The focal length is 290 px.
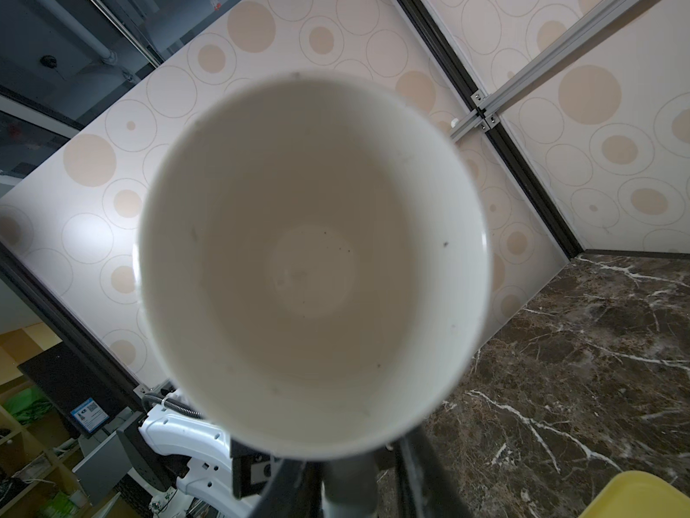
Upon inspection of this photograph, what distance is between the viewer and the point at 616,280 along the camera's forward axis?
557 millimetres

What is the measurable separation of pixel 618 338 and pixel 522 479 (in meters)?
0.274

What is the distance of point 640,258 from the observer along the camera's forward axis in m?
0.555

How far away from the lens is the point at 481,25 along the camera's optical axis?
0.583 m

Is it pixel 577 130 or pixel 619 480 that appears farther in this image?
pixel 577 130

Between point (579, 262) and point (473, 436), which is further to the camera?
point (579, 262)

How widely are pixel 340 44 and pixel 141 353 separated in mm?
819

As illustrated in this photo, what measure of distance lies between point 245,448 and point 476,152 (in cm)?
77.1

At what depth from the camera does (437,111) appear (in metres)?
0.714

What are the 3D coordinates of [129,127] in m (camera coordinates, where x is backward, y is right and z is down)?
(-0.653, -0.469, -0.270)

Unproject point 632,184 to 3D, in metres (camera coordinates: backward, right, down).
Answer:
(-0.524, 0.552, -0.133)

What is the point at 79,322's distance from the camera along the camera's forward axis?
2.197 feet

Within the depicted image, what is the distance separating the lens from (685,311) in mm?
421

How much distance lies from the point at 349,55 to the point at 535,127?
1.509ft

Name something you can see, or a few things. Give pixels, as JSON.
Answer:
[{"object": "handle", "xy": [349, 484]}]

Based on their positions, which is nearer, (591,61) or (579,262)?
(591,61)

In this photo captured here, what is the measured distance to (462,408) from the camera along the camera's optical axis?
0.593 meters

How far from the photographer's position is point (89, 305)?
26.43 inches
